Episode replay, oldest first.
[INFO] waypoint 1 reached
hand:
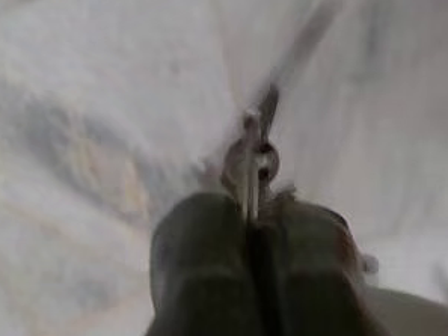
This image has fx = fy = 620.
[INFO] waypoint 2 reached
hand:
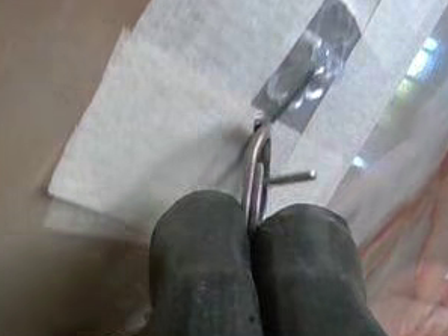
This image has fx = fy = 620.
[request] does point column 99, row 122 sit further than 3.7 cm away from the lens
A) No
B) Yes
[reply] B
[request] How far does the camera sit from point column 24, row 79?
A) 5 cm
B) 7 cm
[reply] B
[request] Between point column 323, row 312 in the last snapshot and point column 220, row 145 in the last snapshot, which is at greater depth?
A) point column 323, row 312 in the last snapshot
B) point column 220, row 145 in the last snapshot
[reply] B
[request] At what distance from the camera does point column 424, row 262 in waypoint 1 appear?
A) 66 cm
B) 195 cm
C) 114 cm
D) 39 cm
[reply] A
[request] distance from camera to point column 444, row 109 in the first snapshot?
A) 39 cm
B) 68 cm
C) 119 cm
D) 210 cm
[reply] B
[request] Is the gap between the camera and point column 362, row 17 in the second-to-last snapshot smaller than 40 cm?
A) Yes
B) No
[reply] B
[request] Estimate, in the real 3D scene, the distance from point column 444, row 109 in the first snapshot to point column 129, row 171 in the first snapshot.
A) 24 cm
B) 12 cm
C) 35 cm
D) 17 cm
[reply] C
